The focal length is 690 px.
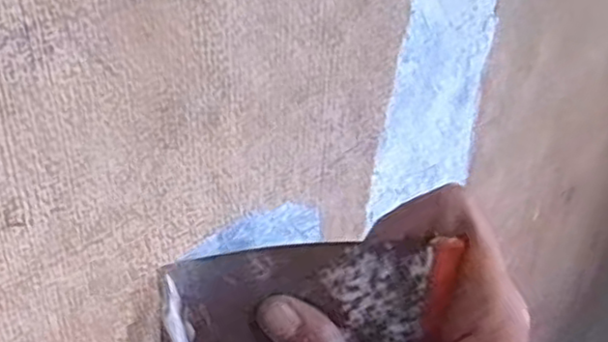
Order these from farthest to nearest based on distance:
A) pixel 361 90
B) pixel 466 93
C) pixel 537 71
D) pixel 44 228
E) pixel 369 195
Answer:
1. pixel 537 71
2. pixel 466 93
3. pixel 369 195
4. pixel 361 90
5. pixel 44 228

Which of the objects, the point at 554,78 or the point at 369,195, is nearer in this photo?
the point at 369,195

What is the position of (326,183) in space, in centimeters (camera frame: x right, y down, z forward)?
(0.8, 0.5, 27.6)

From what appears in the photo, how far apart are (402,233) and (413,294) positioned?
2.5 cm

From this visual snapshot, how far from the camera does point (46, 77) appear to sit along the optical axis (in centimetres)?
15.7

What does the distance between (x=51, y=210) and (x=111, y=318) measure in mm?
50

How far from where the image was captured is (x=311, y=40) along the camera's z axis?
23.2cm

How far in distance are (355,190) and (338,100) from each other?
0.05m

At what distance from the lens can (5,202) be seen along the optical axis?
0.526 ft

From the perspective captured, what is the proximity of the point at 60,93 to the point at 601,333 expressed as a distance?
51.15 inches

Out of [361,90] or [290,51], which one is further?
[361,90]

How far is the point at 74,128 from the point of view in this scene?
0.552 ft

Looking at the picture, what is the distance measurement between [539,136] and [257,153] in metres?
0.29

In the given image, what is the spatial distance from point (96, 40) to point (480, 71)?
0.23 meters

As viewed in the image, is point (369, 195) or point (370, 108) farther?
point (369, 195)

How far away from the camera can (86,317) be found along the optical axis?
0.646ft

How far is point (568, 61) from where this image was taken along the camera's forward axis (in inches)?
17.91

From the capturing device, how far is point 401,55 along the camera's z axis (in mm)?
286

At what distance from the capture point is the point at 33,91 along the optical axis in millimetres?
155

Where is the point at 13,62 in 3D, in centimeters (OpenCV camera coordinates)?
(-6.5, -2.4, 14.8)

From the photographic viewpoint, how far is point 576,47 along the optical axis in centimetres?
45.7

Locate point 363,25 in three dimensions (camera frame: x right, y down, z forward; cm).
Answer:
(2.1, -5.2, 25.3)

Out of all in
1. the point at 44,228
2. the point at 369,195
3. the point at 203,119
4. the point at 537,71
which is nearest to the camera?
the point at 44,228
